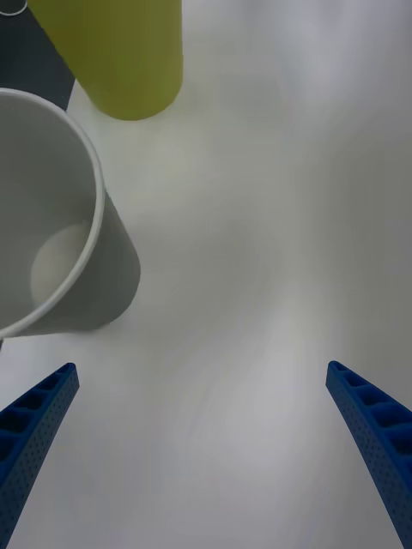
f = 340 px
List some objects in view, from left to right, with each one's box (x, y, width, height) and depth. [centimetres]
1. white cup: [0, 88, 140, 250]; 47.2 cm
2. dark gray notebook: [0, 9, 75, 101]; 55.8 cm
3. yellow-green cup: [28, 0, 155, 120]; 40.1 cm

